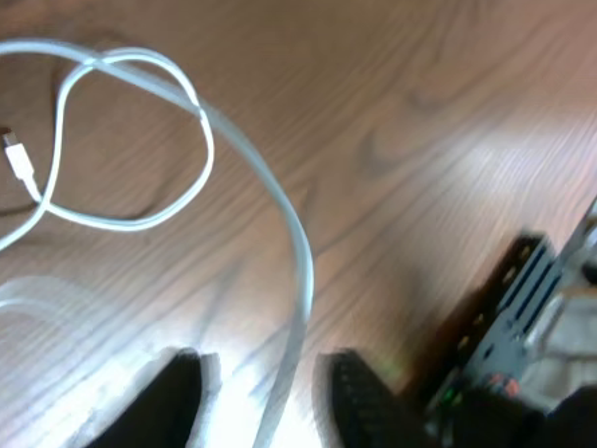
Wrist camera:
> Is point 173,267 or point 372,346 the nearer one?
point 173,267
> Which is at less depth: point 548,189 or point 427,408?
point 427,408
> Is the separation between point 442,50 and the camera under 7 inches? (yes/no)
No
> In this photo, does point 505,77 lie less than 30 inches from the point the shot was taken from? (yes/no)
Yes
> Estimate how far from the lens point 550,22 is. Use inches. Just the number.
19.9
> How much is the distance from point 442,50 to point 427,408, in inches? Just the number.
12.6
